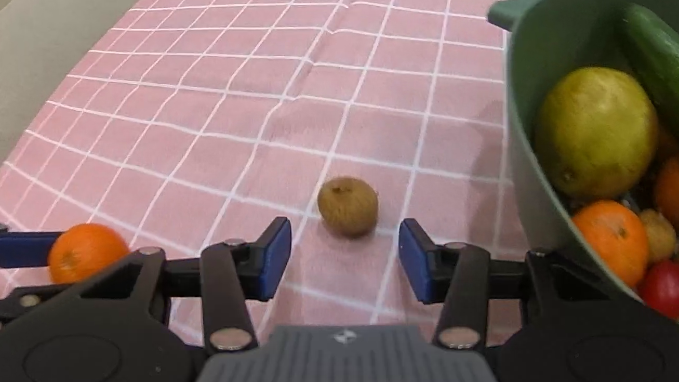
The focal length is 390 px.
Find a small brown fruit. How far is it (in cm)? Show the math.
Pixel: (347, 202)
Edge pixels: (347, 176), (347, 236)
Span in the image = 236 - 176 = 60 px
Physical span: about 2.8 cm
Distance from the camera = focal length * physical span / span in the image = 390 * 2.8 / 60 = 18.2 cm
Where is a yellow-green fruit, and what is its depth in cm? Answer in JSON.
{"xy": [595, 134], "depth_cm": 14.0}
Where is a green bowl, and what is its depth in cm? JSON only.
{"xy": [563, 29], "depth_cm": 16.4}
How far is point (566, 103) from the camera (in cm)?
15.3
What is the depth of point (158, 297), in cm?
7.3
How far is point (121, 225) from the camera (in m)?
0.205
